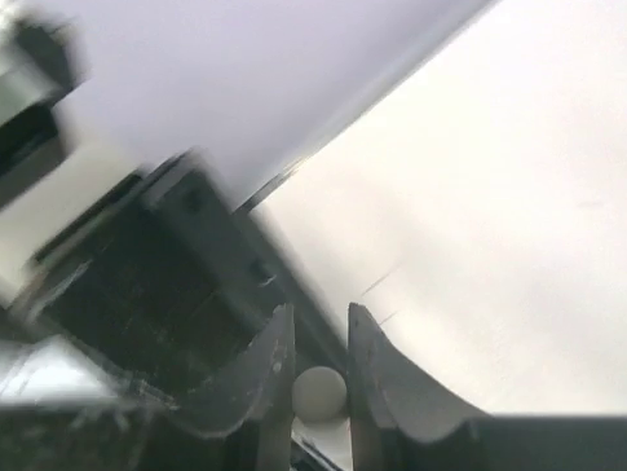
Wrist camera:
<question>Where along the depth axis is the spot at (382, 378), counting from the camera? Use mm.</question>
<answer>90 millimeters.</answer>
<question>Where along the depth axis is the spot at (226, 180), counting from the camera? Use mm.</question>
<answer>717 millimeters.</answer>
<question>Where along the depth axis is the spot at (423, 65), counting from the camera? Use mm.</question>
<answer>667 millimeters.</answer>
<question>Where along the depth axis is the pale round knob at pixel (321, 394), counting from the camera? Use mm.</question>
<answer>134 millimeters.</answer>
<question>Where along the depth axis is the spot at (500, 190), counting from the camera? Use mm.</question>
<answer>534 millimeters.</answer>
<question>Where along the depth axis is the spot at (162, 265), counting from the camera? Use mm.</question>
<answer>170 millimeters.</answer>
